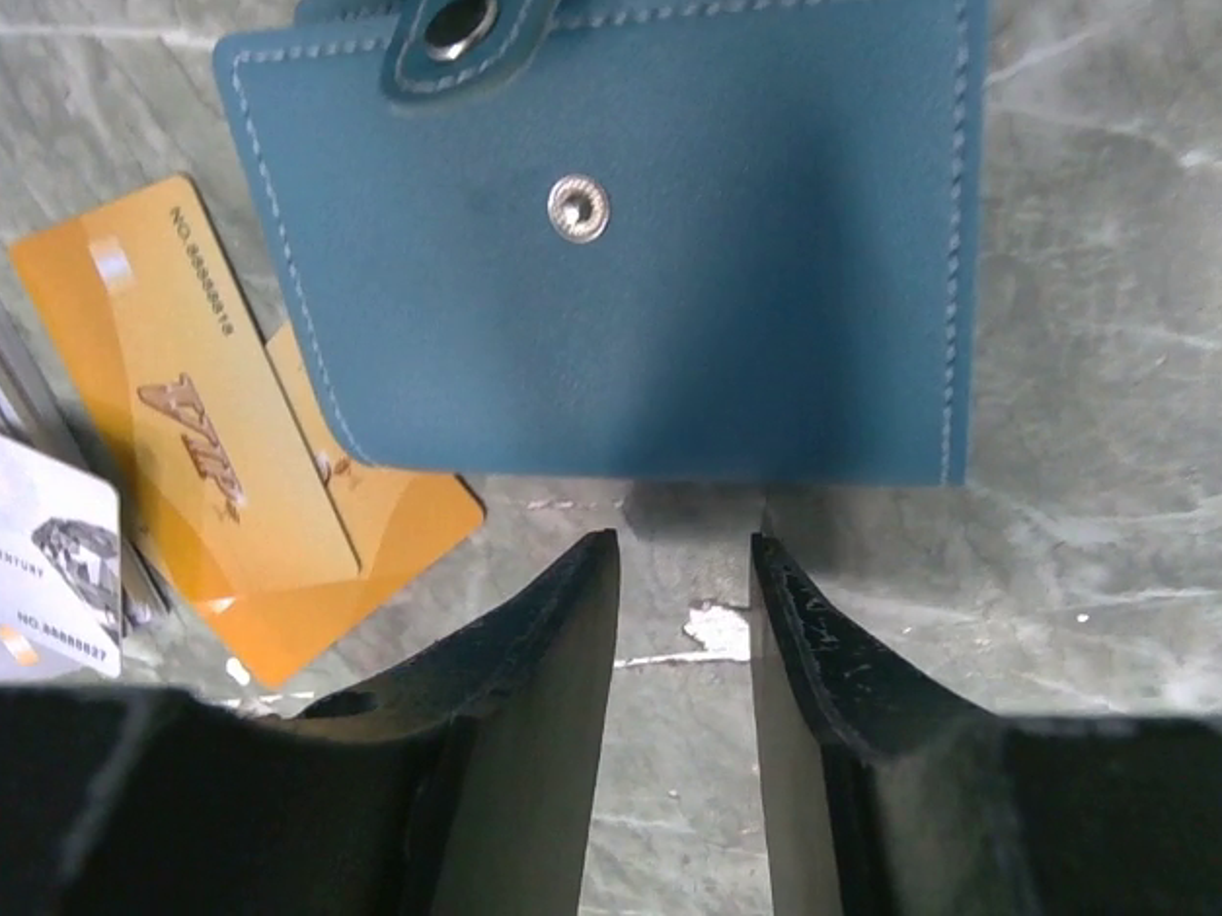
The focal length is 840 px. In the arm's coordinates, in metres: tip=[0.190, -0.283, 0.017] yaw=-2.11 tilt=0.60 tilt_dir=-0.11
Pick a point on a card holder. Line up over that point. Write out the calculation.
Card holder: pixel (624, 238)
Spot straight below the gripper: (695, 535)
Gap right in the image ≈ -0.002 m
Gap up in the image ≈ 0.056 m
Image right, in the arm's axes = (cos(yaw), sin(yaw)) = (cos(-2.11), sin(-2.11)) = (-0.513, -0.858)
Image up, in the arm's axes = (-sin(yaw), cos(yaw)) = (0.858, -0.513)
Move = gap right × image right + gap up × image up = -0.002 × (-0.513, -0.858) + 0.056 × (0.858, -0.513) = (0.049, -0.027) m
New position = tip + move = (0.190, -0.283) + (0.049, -0.027) = (0.239, -0.310) m
Length of the move = √(0.049² + (-0.027)²) = 0.056 m
Lined up before moving (within 0.02 m)? 0.056 ≥ 0.02, so no
